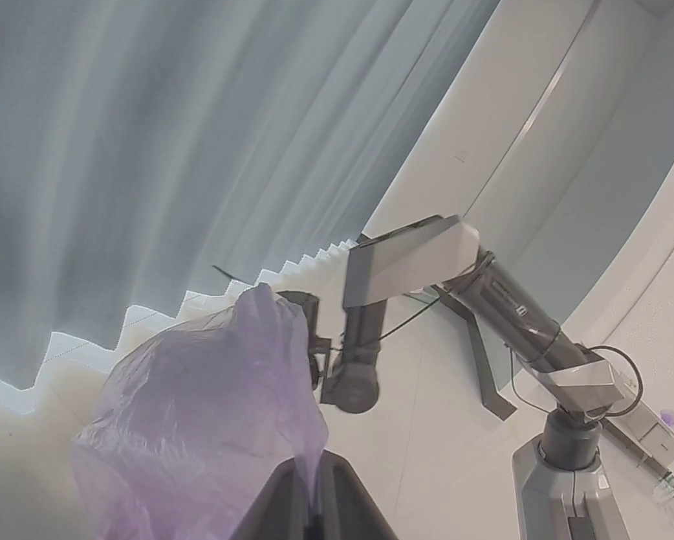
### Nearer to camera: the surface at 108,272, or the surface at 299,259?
the surface at 108,272

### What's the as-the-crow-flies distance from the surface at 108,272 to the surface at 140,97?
0.31 metres

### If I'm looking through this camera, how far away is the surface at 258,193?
0.85 metres

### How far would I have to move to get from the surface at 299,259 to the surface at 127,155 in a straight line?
1.09 metres

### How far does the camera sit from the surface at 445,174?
2.15 metres

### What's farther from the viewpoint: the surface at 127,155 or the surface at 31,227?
the surface at 127,155

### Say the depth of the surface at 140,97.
0.39 metres

